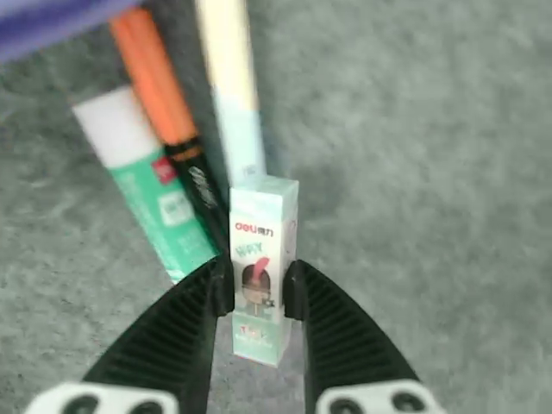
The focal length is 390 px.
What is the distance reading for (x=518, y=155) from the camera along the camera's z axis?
0.446 ft

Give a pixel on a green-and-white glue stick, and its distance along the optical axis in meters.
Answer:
(147, 191), 0.129 meters

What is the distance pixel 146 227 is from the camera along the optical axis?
0.136m

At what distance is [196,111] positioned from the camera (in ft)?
0.444

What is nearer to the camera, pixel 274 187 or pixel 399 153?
pixel 274 187

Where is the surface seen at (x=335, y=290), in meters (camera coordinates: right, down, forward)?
(0.014, 0.023, 0.111)

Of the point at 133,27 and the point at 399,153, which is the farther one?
the point at 399,153

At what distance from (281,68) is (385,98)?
3.6cm

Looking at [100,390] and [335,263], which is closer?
[100,390]

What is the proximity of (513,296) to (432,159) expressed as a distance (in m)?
0.074

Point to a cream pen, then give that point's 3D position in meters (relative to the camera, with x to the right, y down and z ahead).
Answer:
(228, 60), at (-0.016, -0.042, 0.110)

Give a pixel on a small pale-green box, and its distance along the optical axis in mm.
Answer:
[263,216], 111 mm

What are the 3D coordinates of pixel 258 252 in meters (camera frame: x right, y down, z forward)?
(-0.008, 0.013, 0.116)

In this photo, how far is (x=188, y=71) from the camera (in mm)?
129

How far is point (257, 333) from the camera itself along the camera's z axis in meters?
0.130

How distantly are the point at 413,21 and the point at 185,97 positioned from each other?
0.077 m

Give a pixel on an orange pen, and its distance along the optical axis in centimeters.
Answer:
(159,96), 12.0 centimeters

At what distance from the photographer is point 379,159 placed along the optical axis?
140mm

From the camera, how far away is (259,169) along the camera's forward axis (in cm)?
12.5

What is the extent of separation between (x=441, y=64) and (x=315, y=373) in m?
0.100

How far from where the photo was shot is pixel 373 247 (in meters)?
0.157
